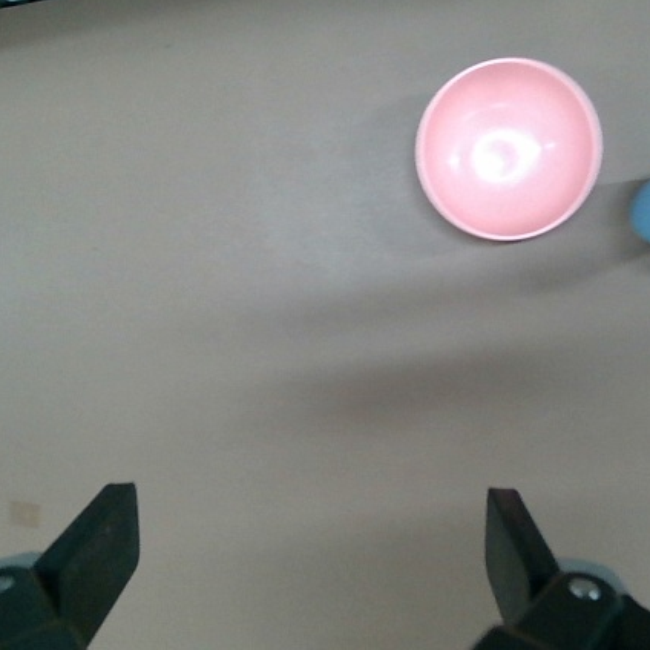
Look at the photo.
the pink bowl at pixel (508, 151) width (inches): 5.5
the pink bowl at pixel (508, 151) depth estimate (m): 0.485
